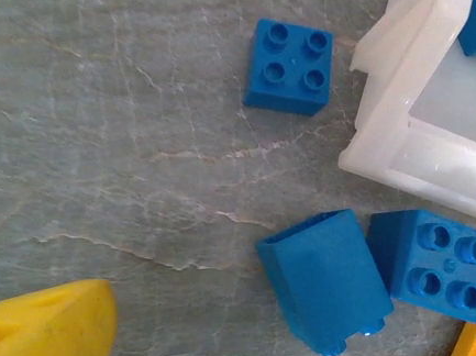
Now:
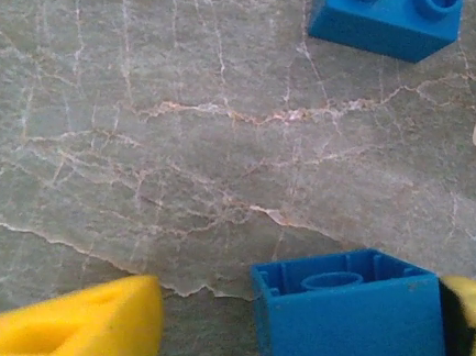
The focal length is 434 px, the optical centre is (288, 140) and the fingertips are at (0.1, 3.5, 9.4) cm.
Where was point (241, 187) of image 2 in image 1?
[209, 200]
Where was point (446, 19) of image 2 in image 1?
[320, 92]
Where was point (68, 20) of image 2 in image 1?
[96, 108]
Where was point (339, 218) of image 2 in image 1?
[271, 215]
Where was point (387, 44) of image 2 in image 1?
[291, 107]
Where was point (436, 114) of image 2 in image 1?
[328, 146]
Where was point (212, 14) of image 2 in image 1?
[184, 97]
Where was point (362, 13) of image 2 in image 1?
[271, 93]
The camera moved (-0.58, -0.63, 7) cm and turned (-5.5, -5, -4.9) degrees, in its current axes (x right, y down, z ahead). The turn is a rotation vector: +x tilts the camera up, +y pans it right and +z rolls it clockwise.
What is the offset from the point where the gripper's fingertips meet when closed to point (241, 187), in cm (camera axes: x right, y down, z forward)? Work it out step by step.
Same point in image 1: (209, 200)
Lens distortion: small
With the camera's turn undone = (209, 200) rotated by (5.5, 5, 4.9) degrees = (245, 152)
Disparity in y = 152 - 187 = -35 px
Pixels from centre = 152 - 140 = 12 px
Depth = (focal length * move down - pixels from centre * move ahead) / disparity = (434 * (-0.63) - 12 * 7) / (-35) = (-273.42 - 84) / (-35) = -357.42 / (-35) = 10.2 cm
Right of the camera = (x - centre x) * depth / focal length = (241 - 288) * 10.2 / 434 = -1.1 cm
Down from the camera = (y - centre y) * depth / focal length = (187 - 140) * 10.2 / 434 = 1.1 cm
Offset = (right, down, depth) - fingertips = (-1.1, 1.1, 10.2) - (0.1, 3.5, 9.4) = (-1.2, -2.4, 0.8) cm
Between the fingers? no
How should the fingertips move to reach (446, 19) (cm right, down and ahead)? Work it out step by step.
Same point in image 1: (320, 92)
Lens distortion: small
With the camera's turn undone = (320, 92) rotated by (5.5, 5, 4.9) degrees = (365, 53)
Disparity in x = 365 - 446 = -81 px
Pixels from centre = 365 - 288 = 77 px
Depth = (focal length * move right - pixels from centre * move ahead) / disparity = (434 * (-0.58) - 77 * 7) / (-81) = (-251.72 - 539) / (-81) = -790.72 / (-81) = 9.8 cm
Right of the camera = (x - centre x) * depth / focal length = (446 - 288) * 9.8 / 434 = 3.6 cm
Down from the camera = (y - centre y) * depth / focal length = (19 - 140) * 9.8 / 434 = -2.7 cm
Offset = (right, down, depth) - fingertips = (3.6, -2.7, 9.8) - (0.1, 3.5, 9.4) = (3.5, -6.2, 0.4) cm
Between the fingers? no
